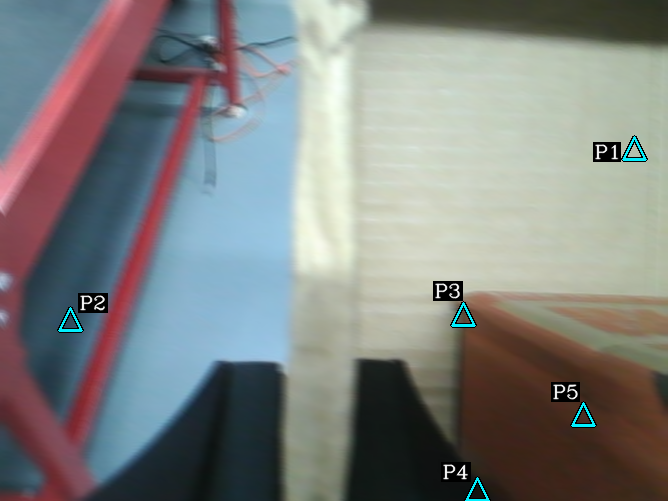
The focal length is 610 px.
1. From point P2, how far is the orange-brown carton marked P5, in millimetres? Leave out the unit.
1032
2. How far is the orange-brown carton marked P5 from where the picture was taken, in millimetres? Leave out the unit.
197
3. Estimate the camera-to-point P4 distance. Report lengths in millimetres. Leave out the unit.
80
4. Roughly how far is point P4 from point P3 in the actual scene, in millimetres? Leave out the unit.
186
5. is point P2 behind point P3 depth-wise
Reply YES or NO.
YES
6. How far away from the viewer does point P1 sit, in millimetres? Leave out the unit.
278
